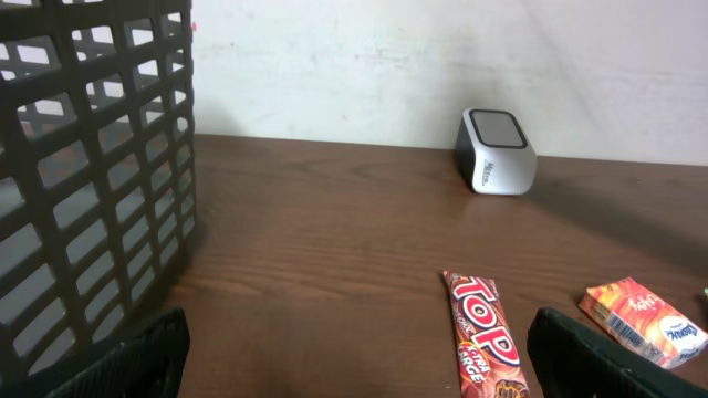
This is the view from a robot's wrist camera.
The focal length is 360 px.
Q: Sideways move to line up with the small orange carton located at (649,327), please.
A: 23.3 cm to the right
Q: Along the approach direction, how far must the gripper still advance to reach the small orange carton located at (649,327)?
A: 13.8 cm
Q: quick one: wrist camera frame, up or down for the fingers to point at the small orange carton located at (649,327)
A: down
